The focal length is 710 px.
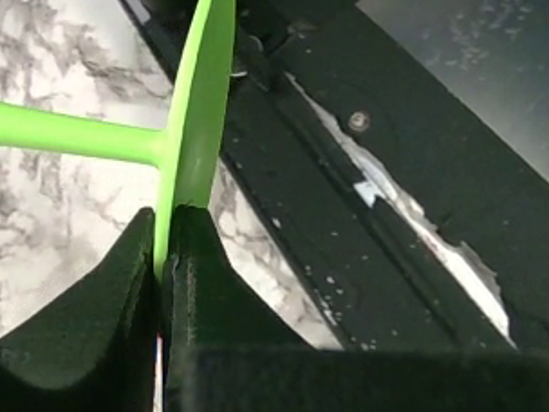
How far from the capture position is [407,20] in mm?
416

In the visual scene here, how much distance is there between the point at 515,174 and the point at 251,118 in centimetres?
16.0

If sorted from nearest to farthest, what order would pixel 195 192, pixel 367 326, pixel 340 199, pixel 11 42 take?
pixel 195 192 → pixel 367 326 → pixel 340 199 → pixel 11 42

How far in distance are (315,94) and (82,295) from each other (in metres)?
0.34

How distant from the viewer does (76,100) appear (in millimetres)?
516

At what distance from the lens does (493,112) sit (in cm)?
37.3

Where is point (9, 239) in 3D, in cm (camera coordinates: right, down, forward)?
(-18.9, 2.4, 49.3)

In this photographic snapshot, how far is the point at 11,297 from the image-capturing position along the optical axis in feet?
1.55

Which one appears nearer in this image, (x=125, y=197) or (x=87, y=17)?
(x=125, y=197)

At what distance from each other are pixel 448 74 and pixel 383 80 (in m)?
0.04

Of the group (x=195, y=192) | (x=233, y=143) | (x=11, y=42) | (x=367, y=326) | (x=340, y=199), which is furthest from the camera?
(x=11, y=42)

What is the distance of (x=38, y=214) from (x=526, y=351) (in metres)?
0.33

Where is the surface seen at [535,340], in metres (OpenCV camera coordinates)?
(0.113, 0.058, 0.328)

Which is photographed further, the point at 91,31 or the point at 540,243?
the point at 91,31

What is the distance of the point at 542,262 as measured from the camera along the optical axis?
1.109 feet

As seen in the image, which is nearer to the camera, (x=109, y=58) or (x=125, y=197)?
(x=125, y=197)

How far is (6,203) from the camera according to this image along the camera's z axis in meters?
0.51

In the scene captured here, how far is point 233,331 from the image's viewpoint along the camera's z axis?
0.278 feet

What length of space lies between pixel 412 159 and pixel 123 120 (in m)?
0.21

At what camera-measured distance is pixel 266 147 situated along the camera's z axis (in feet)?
1.41

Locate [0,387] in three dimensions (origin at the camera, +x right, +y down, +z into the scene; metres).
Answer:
(-0.014, 0.009, 0.036)

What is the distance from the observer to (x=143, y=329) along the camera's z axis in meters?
0.09

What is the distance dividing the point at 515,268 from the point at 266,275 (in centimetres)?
12.8
